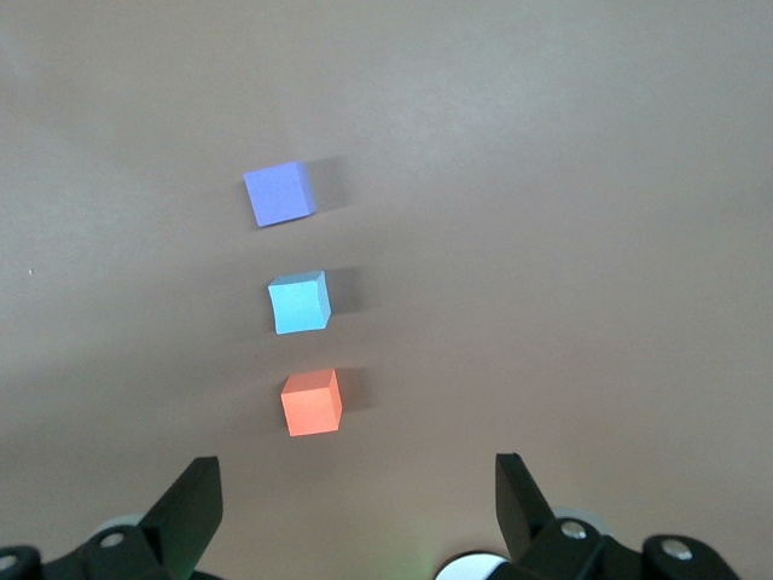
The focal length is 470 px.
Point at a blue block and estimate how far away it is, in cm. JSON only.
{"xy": [280, 192], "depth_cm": 50.9}
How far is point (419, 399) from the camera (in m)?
0.64
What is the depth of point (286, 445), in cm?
65.9
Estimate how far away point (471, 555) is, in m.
0.71
